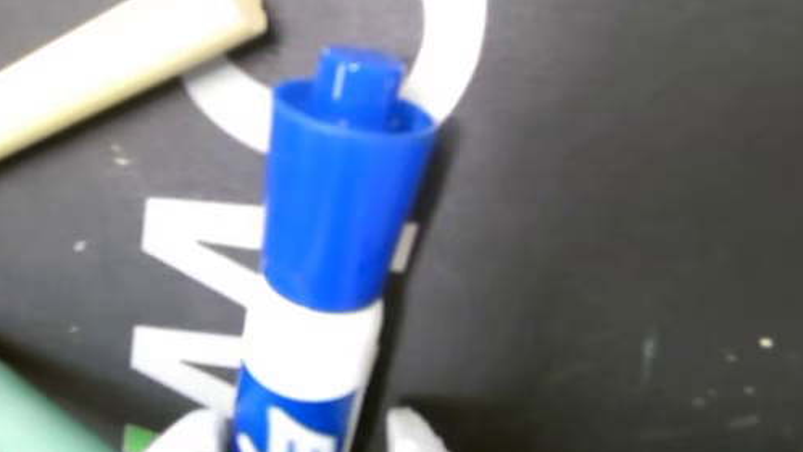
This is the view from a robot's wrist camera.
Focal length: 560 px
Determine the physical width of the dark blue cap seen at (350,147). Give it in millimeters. 16mm.
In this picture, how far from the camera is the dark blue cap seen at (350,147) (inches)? 2.1in.
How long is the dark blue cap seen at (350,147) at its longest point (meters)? 0.028m.
